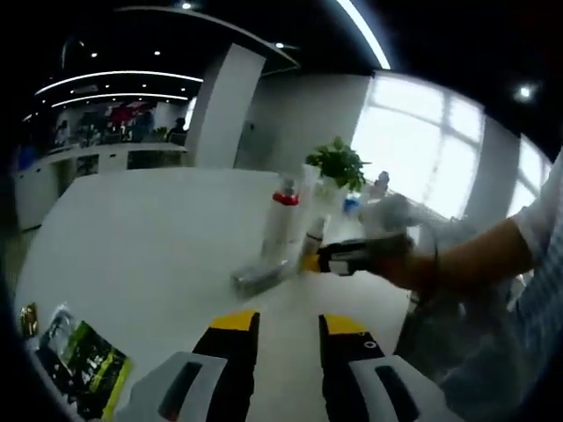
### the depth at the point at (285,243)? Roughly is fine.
13 inches

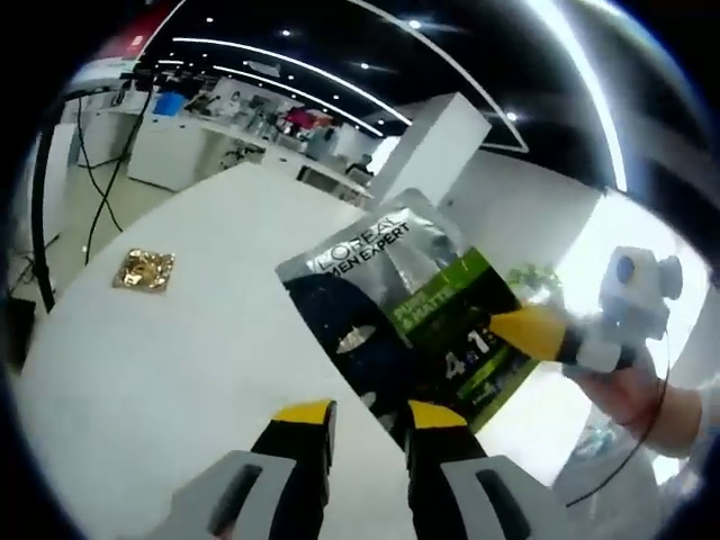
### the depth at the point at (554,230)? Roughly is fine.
78 inches

